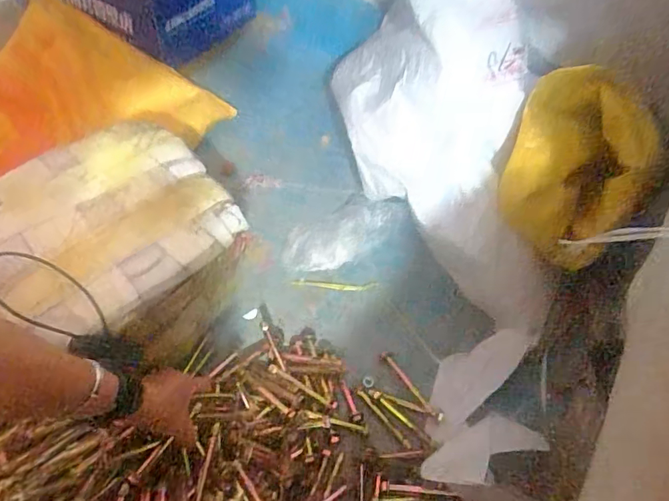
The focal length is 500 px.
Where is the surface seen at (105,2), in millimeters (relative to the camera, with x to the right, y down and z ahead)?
(-414, -448, 905)

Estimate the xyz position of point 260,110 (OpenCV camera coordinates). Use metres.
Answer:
(-0.171, -0.323, 1.158)

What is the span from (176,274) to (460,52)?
1.591 ft

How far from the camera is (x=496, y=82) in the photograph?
72.7cm

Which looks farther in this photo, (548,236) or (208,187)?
(548,236)

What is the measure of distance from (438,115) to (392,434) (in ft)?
1.535

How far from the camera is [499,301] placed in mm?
763

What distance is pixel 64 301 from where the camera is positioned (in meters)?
0.547

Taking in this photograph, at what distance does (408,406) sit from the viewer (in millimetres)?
682

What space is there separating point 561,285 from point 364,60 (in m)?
0.480

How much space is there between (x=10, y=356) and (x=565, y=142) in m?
0.718

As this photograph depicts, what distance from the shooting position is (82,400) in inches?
18.48

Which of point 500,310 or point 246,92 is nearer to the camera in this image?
point 500,310

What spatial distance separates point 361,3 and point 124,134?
0.550 metres

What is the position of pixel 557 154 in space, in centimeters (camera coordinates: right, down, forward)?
(31.8, -13.7, 71.3)

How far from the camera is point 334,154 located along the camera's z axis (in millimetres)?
990

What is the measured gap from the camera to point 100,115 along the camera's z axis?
3.255 feet

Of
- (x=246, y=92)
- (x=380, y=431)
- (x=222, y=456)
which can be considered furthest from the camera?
(x=246, y=92)

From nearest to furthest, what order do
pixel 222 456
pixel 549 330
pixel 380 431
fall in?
pixel 222 456 → pixel 380 431 → pixel 549 330

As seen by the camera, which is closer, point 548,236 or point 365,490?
point 365,490

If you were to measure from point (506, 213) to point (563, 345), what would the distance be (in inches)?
8.47

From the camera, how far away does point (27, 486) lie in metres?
0.523

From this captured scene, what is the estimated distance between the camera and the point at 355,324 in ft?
2.498
